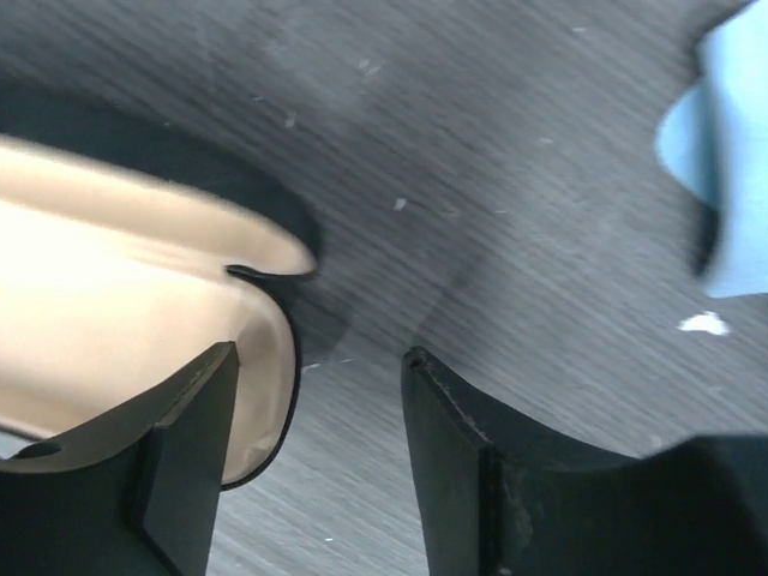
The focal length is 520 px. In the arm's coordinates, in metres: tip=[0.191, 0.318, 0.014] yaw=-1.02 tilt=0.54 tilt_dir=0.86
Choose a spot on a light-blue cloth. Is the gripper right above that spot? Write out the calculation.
Light-blue cloth: at (750, 129)
Spot straight below the gripper: (319, 348)
Offset right in the picture ≈ 0.089 m
Offset up in the picture ≈ 0.065 m
Picture right, in the arm's axes = (cos(yaw), sin(yaw)) = (cos(-1.02), sin(-1.02)) = (0.523, -0.852)
Picture up, in the arm's axes = (-sin(yaw), cos(yaw)) = (0.852, 0.523)
Move = offset right · picture right + offset up · picture up = 0.089 · (0.523, -0.852) + 0.065 · (0.852, 0.523) = (0.102, -0.042) m
Goal = tip + move = (0.191, 0.318) + (0.102, -0.042) = (0.293, 0.276) m
Distance to move = √(0.102² + (-0.042)²) = 0.110 m
Lined up (within 0.02 m)? 0.110 ≥ 0.02, so no
